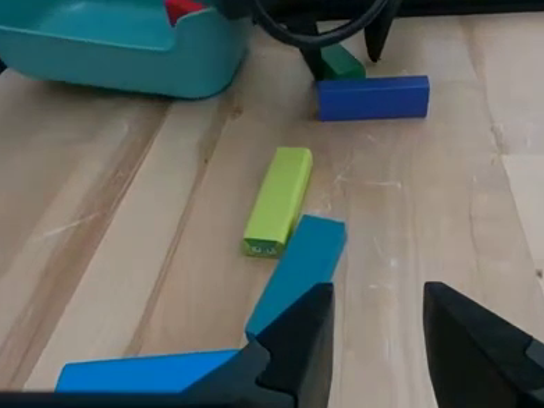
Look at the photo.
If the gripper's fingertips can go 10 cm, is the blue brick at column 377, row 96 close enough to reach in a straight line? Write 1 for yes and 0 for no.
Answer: 0
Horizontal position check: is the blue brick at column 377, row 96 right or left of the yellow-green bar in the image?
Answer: right
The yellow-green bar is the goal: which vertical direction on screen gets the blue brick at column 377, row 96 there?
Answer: down
